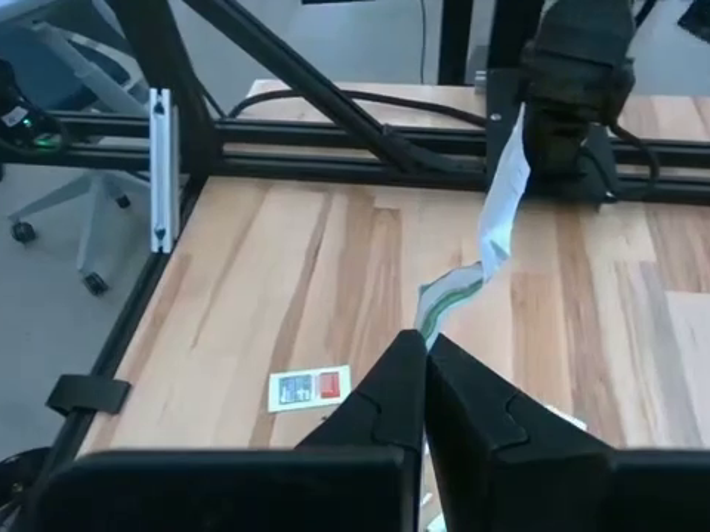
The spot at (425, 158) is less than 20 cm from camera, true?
No.
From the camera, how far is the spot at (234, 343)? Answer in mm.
405 mm.
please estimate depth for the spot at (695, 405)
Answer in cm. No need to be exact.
34 cm.
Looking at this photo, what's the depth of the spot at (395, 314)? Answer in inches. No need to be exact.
16 in.
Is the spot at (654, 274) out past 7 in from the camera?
Yes.
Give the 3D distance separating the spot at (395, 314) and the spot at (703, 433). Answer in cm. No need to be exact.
24 cm.
